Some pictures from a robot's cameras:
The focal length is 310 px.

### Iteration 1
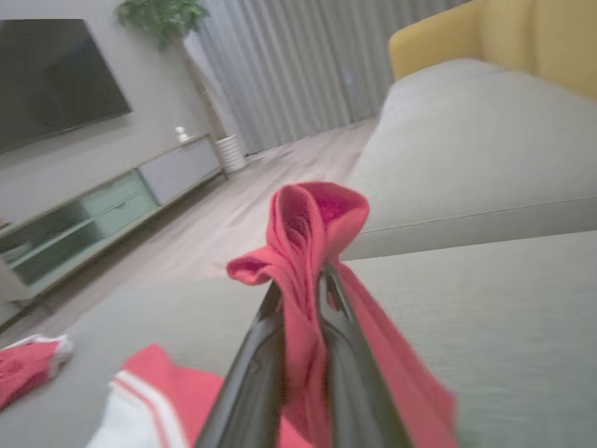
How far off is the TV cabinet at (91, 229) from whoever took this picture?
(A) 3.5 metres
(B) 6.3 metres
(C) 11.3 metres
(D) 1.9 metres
D
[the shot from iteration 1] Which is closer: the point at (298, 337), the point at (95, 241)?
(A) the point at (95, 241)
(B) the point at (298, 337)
B

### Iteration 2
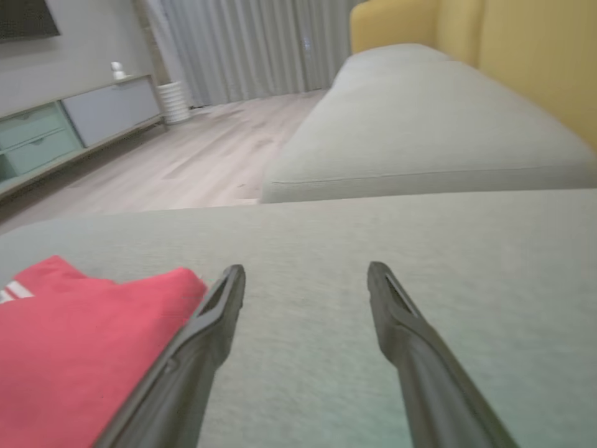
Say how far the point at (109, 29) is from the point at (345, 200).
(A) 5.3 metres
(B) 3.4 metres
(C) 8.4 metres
B
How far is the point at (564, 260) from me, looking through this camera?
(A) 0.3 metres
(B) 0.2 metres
B

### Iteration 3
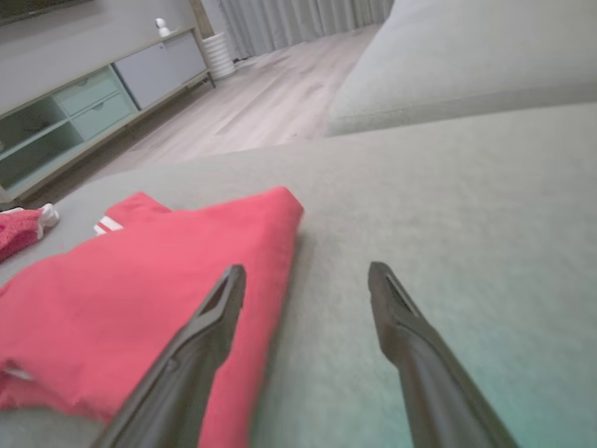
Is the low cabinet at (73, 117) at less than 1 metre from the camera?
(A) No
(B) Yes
A
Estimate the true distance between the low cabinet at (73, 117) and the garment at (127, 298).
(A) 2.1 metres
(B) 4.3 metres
A
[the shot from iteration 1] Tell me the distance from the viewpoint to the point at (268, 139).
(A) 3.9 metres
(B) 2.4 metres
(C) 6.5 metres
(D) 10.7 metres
A
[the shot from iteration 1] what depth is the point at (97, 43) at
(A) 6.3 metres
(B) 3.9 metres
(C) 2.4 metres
C
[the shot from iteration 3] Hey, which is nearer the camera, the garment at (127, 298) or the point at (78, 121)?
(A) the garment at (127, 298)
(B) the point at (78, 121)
A
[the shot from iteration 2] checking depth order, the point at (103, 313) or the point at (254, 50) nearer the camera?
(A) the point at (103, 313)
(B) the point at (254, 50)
A
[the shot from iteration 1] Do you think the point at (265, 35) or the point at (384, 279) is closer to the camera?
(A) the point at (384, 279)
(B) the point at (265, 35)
A
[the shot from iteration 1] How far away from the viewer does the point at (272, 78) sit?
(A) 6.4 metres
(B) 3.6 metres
B
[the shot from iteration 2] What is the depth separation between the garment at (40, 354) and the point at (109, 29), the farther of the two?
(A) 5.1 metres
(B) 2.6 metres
B
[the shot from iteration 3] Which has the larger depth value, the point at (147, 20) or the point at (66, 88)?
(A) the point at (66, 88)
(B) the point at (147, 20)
B
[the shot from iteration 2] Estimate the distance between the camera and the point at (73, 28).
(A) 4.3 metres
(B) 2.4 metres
B
